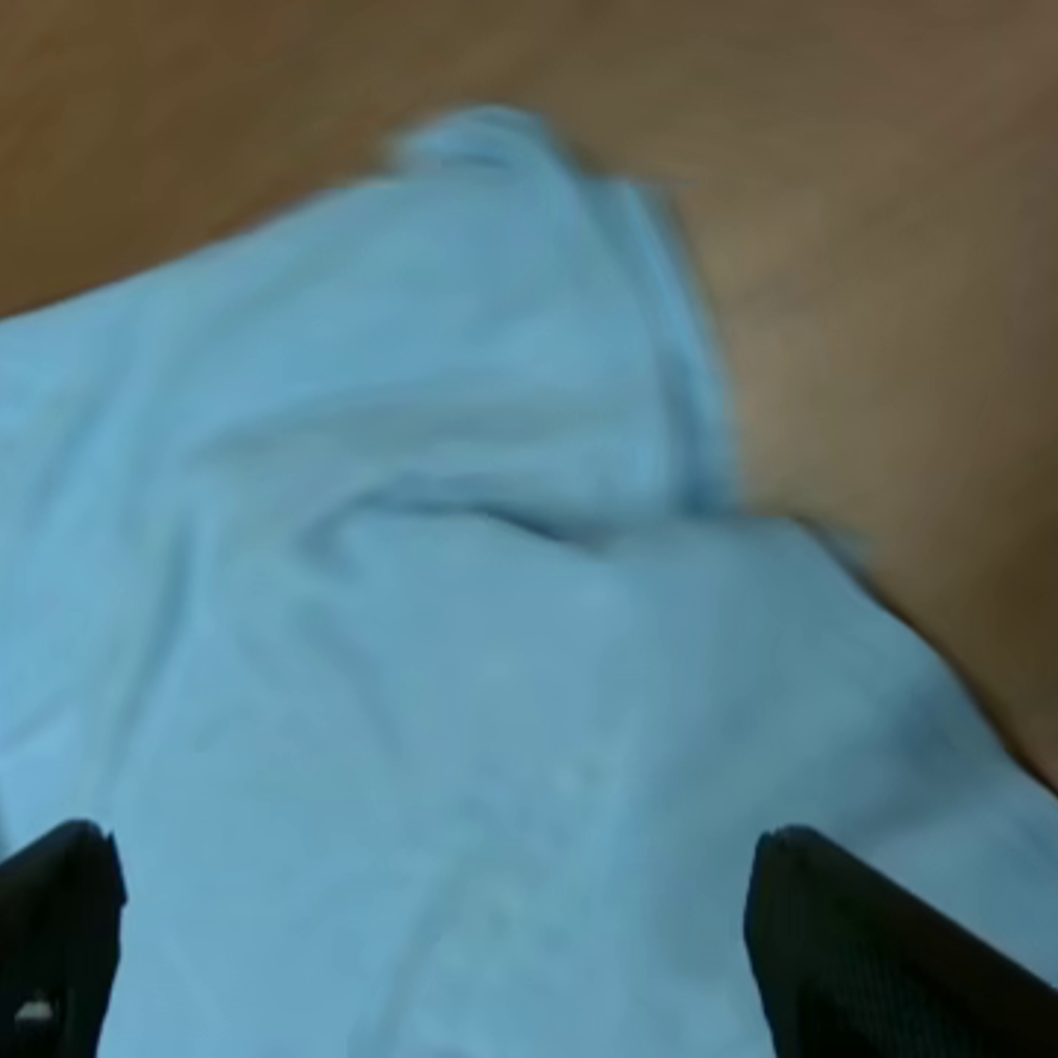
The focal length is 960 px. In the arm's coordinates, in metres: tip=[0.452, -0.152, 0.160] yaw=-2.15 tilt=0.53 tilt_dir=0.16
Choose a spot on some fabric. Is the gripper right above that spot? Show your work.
Fabric: pixel (286, 583)
Going straight down, the gripper lands at: (667, 633)
Offset right in the image: about -0.116 m
Offset up in the image: about 0.008 m
Image right, in the arm's axes = (cos(yaw), sin(yaw)) = (cos(-2.15), sin(-2.15)) = (-0.547, -0.837)
Image up, in the arm's axes = (-sin(yaw), cos(yaw)) = (0.837, -0.547)
Move = offset right * image right + offset up * image up = -0.116 * (-0.547, -0.837) + 0.008 * (0.837, -0.547) = (0.070, 0.093) m
Goal = tip + move = (0.452, -0.152) + (0.070, 0.093) = (0.522, -0.059) m
Length of the move = sqrt(0.070^2 + 0.093^2) = 0.116 m
Lined up (within 0.02 m)? 0.116 >= 0.02, so no
